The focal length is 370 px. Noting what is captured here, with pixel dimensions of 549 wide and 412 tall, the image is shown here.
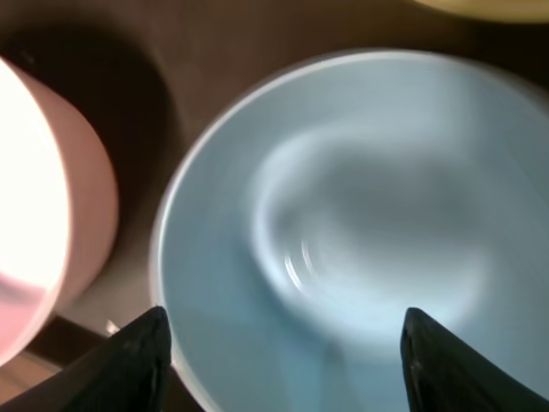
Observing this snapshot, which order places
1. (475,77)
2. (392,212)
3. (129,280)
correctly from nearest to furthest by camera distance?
(475,77)
(392,212)
(129,280)

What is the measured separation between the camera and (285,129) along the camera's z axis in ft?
0.45

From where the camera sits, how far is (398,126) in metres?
0.13

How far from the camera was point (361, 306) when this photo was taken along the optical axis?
0.476 feet

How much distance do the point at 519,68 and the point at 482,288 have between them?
0.271ft

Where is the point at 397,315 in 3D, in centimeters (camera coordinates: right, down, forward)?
(4.8, 4.2, 14.3)

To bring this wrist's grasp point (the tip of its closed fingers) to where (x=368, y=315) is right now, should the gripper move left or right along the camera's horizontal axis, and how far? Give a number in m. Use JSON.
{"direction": "right", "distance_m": 0.035}

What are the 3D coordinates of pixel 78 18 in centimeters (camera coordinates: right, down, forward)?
(-8.3, -7.9, 15.7)

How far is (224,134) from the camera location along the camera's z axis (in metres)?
0.14

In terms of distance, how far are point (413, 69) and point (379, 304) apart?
0.09 meters

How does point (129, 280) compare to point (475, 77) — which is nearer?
point (475, 77)

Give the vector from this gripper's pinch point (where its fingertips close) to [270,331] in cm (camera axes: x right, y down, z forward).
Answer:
(-0.3, 1.5, 5.2)

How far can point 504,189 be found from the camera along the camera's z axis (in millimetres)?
133

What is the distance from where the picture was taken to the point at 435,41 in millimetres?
135

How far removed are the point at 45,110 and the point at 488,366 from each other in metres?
0.13

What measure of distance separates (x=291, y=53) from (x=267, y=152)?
0.04m

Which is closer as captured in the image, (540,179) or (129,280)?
(540,179)

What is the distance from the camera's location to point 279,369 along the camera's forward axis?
144mm

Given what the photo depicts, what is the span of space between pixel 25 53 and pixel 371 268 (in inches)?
6.81

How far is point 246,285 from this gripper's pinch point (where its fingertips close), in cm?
5.3

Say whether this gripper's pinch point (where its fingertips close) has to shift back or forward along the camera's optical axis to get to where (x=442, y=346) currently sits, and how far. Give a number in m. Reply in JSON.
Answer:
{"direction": "back", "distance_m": 0.022}

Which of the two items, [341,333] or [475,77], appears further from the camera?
[341,333]

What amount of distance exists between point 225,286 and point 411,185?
0.08m

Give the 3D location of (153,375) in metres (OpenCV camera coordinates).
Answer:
(-0.028, 0.039, 0.086)

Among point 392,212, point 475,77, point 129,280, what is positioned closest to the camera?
point 475,77

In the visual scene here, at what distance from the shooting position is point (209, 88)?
5.91 inches

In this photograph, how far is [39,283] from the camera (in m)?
0.17
